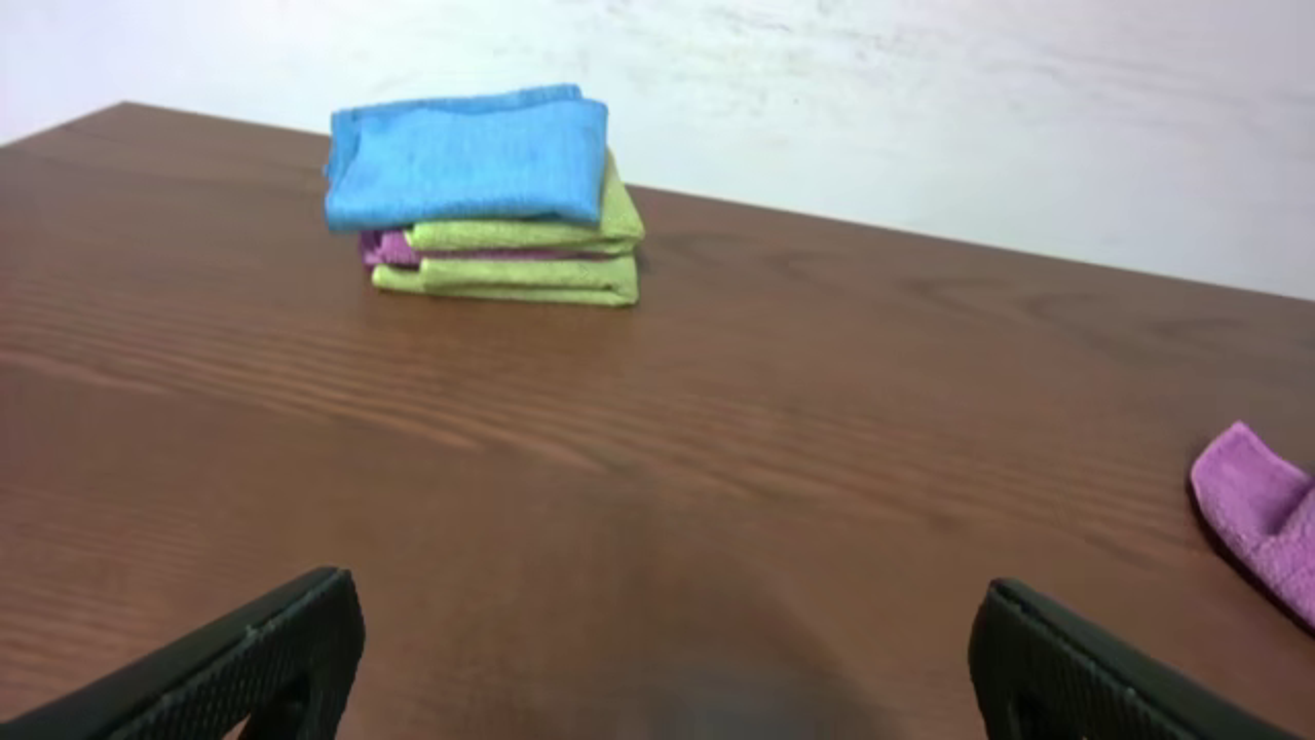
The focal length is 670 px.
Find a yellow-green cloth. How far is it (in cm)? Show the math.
Pixel: (555, 280)
Endpoints: (372, 280), (635, 280)
Size in pixels = 635 - 372 = 263 px
Physical size ≈ 16.4 cm
Distance from the camera = focal length × physical size / size in pixels = 670 × 16.4 / 263 = 41.8 cm
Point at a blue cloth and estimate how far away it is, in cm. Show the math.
Pixel: (490, 155)
Endpoints: (330, 160), (605, 153)
Size in pixels = √((605 - 330)² + (160 - 153)²) = 275 px
Physical size ≈ 16.9 cm
Distance from the camera = focal length × physical size / size in pixels = 670 × 16.9 / 275 = 41.2 cm
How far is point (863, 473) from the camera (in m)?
0.351
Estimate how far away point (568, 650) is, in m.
0.254
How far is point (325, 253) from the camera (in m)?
0.454
